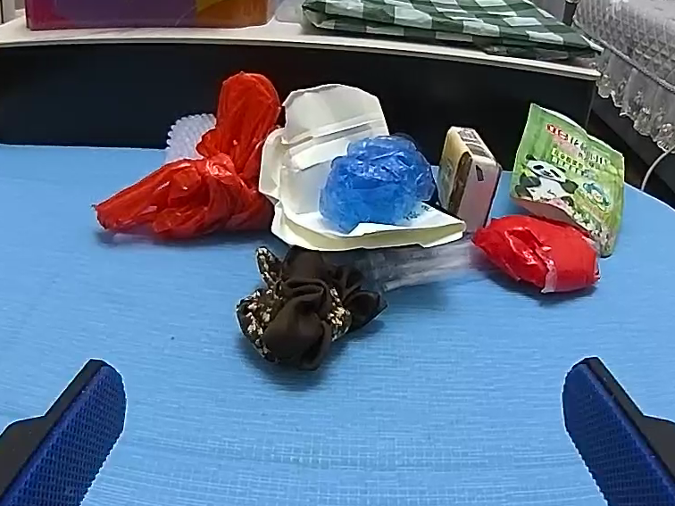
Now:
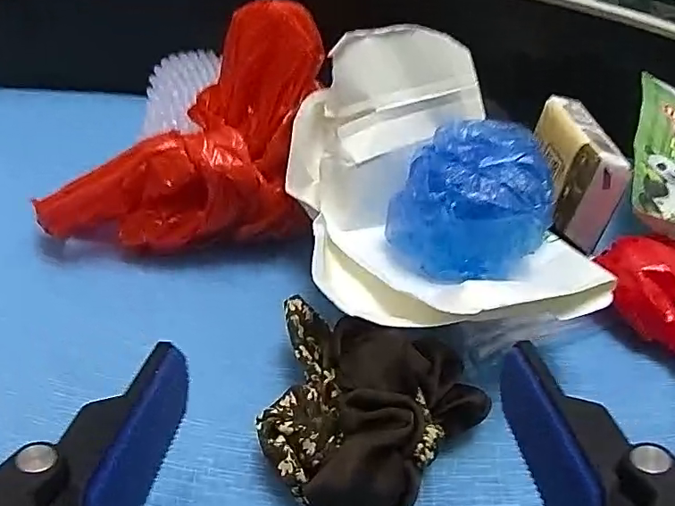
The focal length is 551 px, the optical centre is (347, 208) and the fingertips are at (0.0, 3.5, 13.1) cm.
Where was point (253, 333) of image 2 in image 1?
[239, 278]
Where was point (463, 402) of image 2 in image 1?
[362, 294]
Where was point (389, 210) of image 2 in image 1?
[321, 195]
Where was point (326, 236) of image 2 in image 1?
[283, 213]
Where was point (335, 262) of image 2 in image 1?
[287, 226]
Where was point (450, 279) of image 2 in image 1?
[353, 227]
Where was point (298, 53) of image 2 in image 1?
[264, 104]
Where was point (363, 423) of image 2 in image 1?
[294, 293]
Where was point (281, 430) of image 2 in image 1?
[250, 308]
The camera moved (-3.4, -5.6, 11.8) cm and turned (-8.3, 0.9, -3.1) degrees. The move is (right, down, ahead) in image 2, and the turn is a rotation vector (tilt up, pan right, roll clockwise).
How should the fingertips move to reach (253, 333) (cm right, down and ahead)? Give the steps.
In image 1: (239, 278)
Lens distortion: small
Without the rotation = (239, 278) rotated by (8.3, -0.9, 3.1) degrees = (229, 192)
Disparity in y = 192 − 333 = -141 px
Pixels from centre = 192 − 208 = -16 px
Depth = (focal length × move down − pixels from centre × move ahead) / disparity = (551 × (-5.6) − (-16) × 11.8) / (-141) = (-3085.6 − (-188.8)) / (-141) = -2896.8 / (-141) = 20.5 cm
Right of the camera ≈ -3.6 cm
Down from the camera ≈ 4.8 cm
Offset = (right, down, depth) − fingertips = (-3.6, 4.8, 20.5) − (0.0, 3.5, 13.1) = (-3.6, 1.3, 7.4) cm
Between the fingers? no
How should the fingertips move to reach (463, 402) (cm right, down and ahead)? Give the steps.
In image 1: (362, 294)
Lens distortion: large, but it mostly cancels out here
Without the rotation = (362, 294) rotated by (8.3, -0.9, 3.1) degrees = (351, 214)
Disparity in y = 214 − 402 = -188 px
Pixels from centre = 214 − 208 = 6 px
Depth = (focal length × move down − pixels from centre × move ahead) / disparity = (551 × (-5.6) − 6 × 11.8) / (-188) = (-3085.6 − 70.8) / (-188) = -3156.4 / (-188) = 16.8 cm
Right of the camera ≈ 3.8 cm
Down from the camera ≈ 6.3 cm
Offset = (right, down, depth) − fingertips = (3.8, 6.3, 16.8) − (0.0, 3.5, 13.1) = (3.8, 2.8, 3.7) cm
Between the fingers? no
